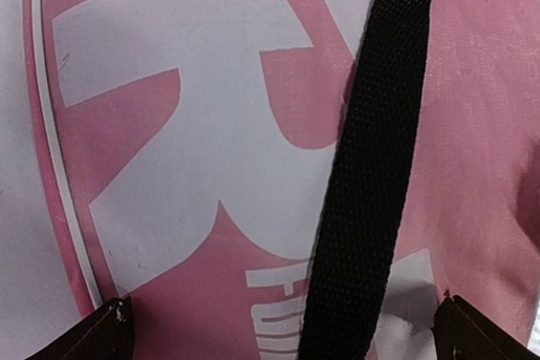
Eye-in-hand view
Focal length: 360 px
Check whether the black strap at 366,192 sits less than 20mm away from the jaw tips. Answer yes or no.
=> no
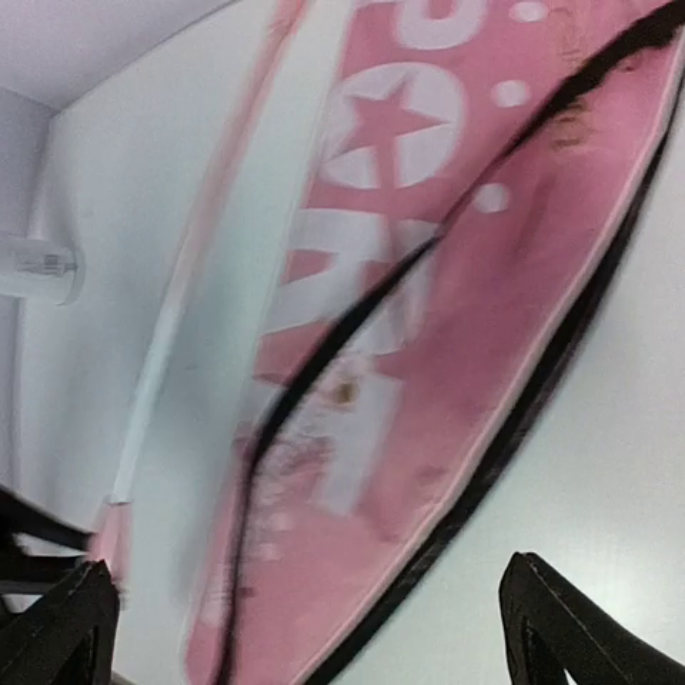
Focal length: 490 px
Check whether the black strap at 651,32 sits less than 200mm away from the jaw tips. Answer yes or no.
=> no
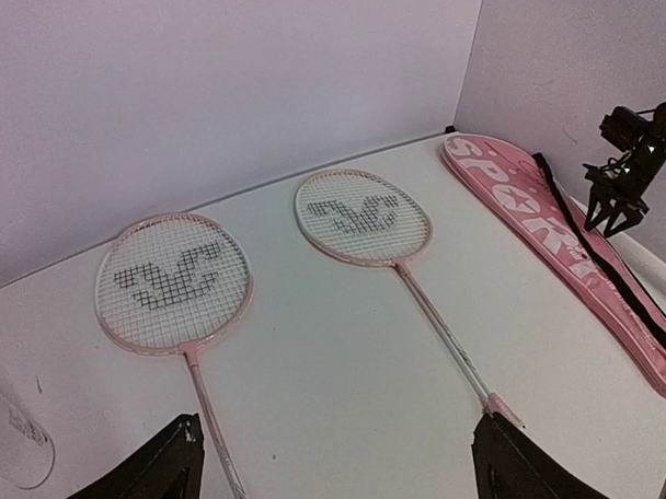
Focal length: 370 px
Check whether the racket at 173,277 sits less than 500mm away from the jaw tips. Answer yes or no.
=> yes
